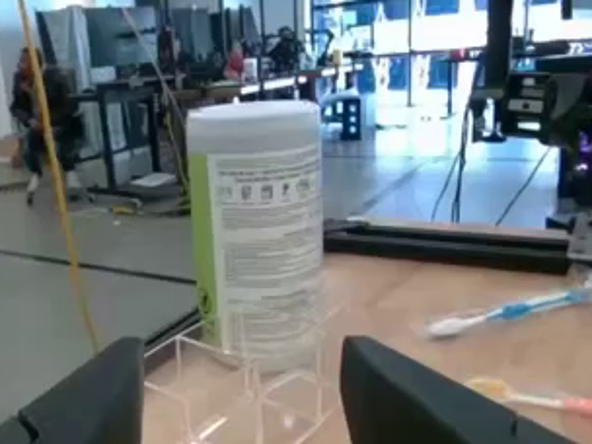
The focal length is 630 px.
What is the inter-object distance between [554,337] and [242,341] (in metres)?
0.264

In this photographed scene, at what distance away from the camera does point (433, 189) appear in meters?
4.426

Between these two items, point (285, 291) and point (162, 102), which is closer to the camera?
point (285, 291)

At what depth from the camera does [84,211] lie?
4.708 meters

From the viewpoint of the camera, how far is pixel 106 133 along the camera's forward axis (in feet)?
15.864

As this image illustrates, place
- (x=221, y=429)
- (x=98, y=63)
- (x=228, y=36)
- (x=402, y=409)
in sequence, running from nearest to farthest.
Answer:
1. (x=402, y=409)
2. (x=221, y=429)
3. (x=98, y=63)
4. (x=228, y=36)

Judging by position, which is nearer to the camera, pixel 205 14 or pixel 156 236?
pixel 156 236

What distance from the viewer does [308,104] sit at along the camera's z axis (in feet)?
1.654

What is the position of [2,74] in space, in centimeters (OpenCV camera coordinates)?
(-264.2, -134.0, 537.2)

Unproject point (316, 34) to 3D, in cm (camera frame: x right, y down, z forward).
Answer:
(14.2, -159.4, 554.4)

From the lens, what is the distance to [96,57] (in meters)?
4.685

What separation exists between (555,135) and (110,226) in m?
3.973

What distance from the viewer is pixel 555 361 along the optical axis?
1.752 ft

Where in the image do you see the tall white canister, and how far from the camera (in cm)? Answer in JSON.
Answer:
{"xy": [258, 232], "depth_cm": 49.3}

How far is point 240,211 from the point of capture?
48.8 centimetres

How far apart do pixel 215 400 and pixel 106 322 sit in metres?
2.370

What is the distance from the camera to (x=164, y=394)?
47.6 centimetres

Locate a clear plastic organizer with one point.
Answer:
(232, 421)

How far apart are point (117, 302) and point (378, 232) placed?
229.4cm
